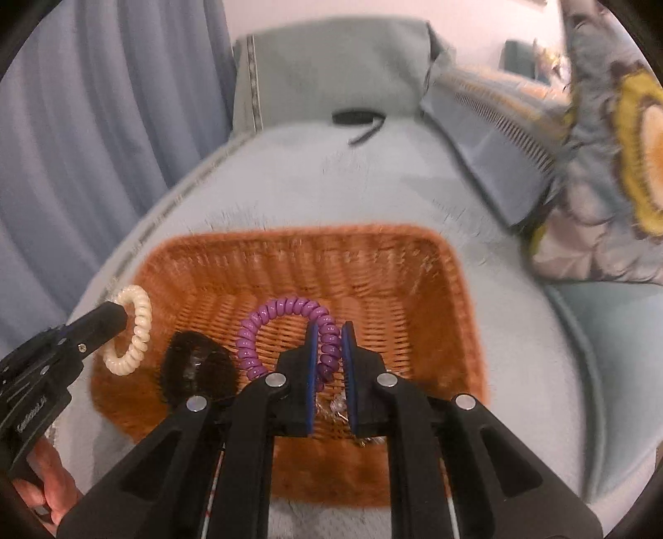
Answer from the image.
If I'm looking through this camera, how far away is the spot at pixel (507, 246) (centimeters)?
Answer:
About 28.4 cm.
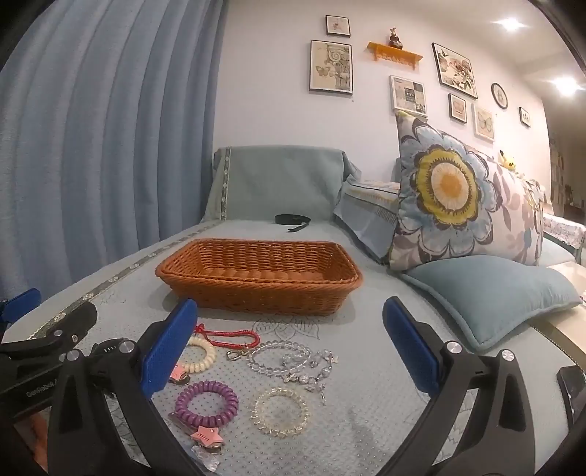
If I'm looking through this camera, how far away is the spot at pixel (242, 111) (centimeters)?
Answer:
About 132.1 cm.
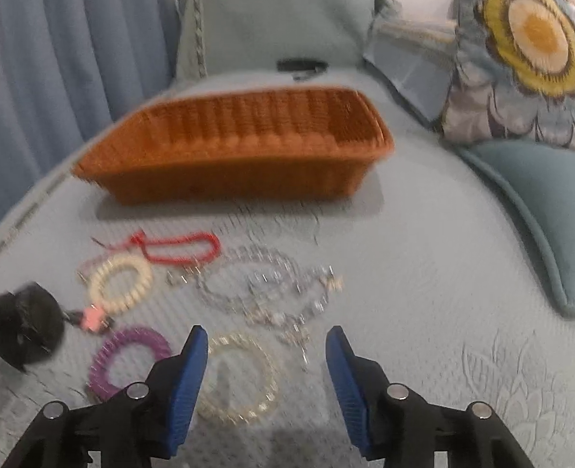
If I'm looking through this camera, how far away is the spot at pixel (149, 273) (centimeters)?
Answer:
About 19.7 cm.
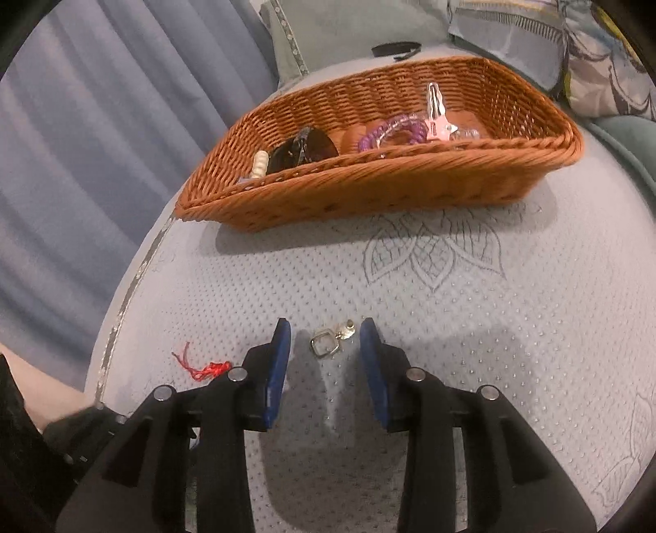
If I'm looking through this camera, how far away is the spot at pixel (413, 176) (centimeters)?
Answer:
About 10.2 cm.
